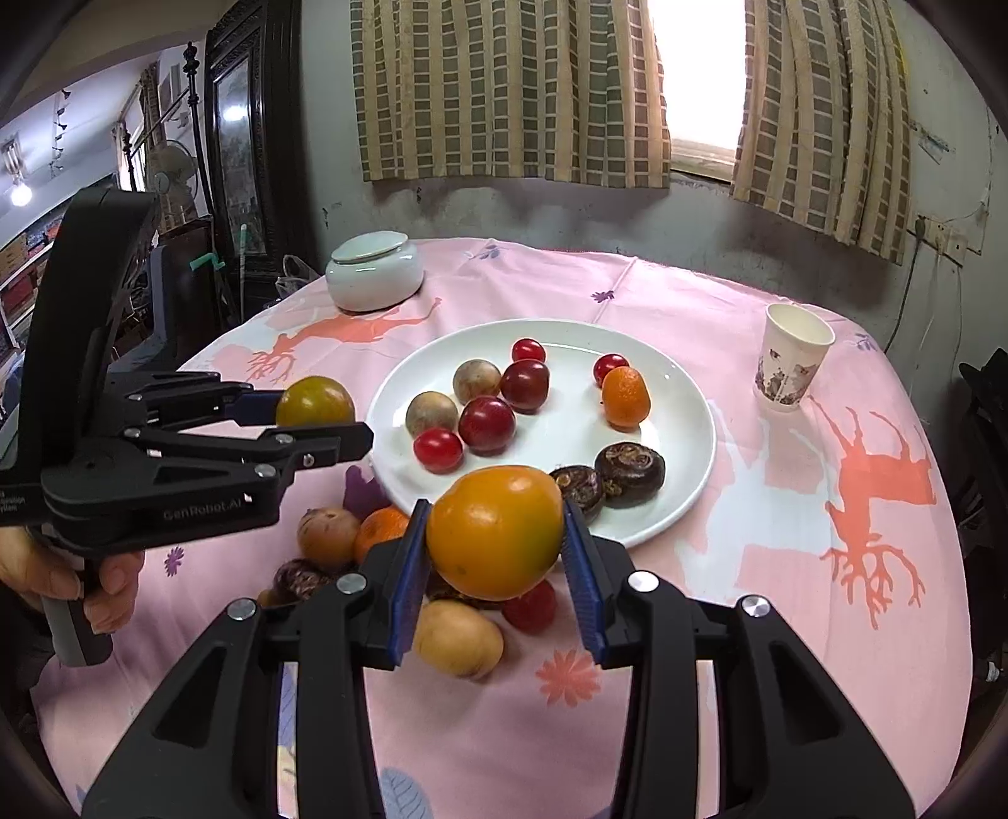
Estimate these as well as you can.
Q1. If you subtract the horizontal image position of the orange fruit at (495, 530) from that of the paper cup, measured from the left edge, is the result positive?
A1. Yes

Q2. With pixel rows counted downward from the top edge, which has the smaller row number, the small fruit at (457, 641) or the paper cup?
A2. The paper cup

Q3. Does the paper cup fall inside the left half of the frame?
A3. No

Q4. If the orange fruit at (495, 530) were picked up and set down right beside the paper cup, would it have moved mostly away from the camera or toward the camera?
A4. Away from the camera

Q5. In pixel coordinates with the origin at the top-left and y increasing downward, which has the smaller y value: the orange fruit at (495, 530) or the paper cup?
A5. The paper cup

